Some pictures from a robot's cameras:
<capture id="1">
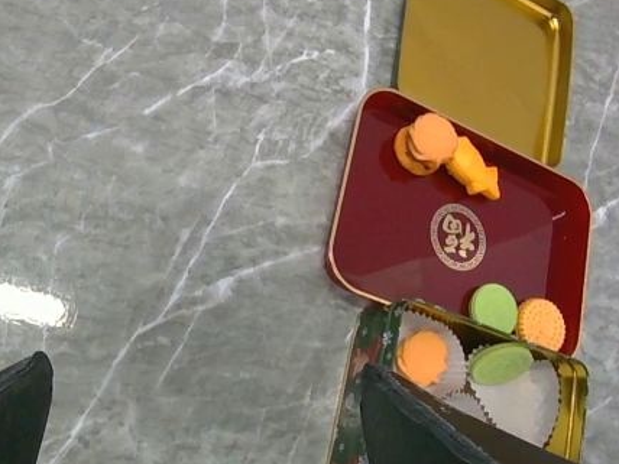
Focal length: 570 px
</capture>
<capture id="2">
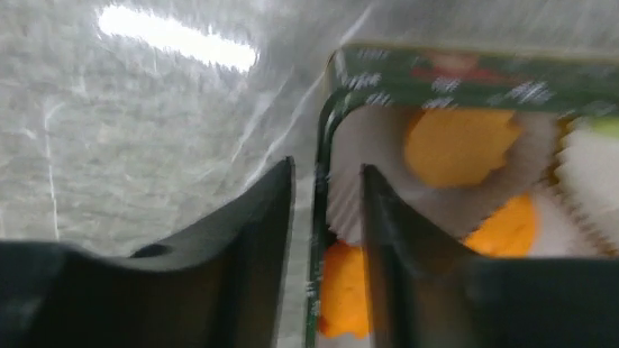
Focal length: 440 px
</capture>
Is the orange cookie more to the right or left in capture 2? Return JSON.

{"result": "right"}

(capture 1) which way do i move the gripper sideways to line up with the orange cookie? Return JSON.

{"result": "right"}

